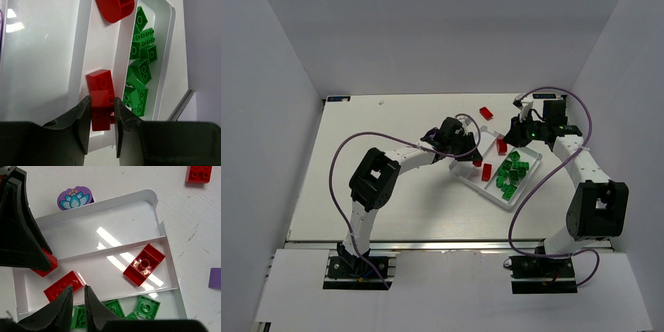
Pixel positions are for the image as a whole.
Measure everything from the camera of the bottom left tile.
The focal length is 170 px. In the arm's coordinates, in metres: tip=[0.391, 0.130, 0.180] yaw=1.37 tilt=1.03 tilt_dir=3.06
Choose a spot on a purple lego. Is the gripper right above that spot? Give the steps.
Purple lego: at (219, 278)
Going straight down, the gripper lands at: (99, 292)
Gap right in the image: about 0.185 m
Gap up in the image: about 0.022 m
Image right, in the arm's axes = (cos(yaw), sin(yaw)) = (cos(1.37), sin(1.37)) = (0.199, 0.980)
Image up, in the arm's axes = (-sin(yaw), cos(yaw)) = (-0.980, 0.199)
Move = gap right * image right + gap up * image up = 0.185 * (0.199, 0.980) + 0.022 * (-0.980, 0.199) = (0.015, 0.186) m
Goal = tip + move = (0.391, 0.130) + (0.015, 0.186) = (0.406, 0.316) m
Distance to move = sqrt(0.015^2 + 0.186^2) = 0.187 m
Lined up (within 0.02 m)? 0.187 >= 0.02, so no
